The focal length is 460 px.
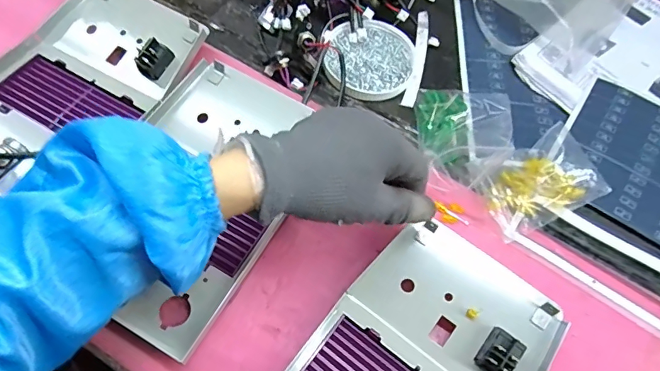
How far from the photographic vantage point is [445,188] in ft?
1.36

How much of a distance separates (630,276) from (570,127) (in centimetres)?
15.4

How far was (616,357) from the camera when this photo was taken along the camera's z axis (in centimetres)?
36.9

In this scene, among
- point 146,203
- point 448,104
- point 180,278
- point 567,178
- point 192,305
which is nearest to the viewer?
point 146,203

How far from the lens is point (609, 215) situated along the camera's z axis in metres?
0.43

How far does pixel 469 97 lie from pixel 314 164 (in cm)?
26.8

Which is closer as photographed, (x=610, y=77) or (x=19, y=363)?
(x=19, y=363)

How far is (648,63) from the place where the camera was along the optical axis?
530mm

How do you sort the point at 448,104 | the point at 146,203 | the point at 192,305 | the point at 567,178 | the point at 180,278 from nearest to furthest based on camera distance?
1. the point at 146,203
2. the point at 180,278
3. the point at 192,305
4. the point at 567,178
5. the point at 448,104

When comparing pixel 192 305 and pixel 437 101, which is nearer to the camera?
pixel 192 305

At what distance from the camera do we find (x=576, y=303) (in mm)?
382

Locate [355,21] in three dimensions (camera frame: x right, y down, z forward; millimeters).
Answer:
(27, -176, 492)

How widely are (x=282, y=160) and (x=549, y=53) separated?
38.6 centimetres

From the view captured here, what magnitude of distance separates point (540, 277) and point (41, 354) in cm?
37.3

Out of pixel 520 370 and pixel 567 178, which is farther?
pixel 567 178

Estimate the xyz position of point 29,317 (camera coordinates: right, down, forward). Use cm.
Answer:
(-16.6, 7.3, 24.7)

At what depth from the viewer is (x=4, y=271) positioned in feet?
0.78

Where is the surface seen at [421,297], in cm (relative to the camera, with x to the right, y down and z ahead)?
(7.1, 8.7, 35.6)

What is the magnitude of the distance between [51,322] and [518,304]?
1.037 feet

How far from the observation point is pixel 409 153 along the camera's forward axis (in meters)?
0.30

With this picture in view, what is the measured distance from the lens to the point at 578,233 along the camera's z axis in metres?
0.42

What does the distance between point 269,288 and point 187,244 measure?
13.7 cm

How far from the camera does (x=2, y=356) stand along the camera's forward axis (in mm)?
246
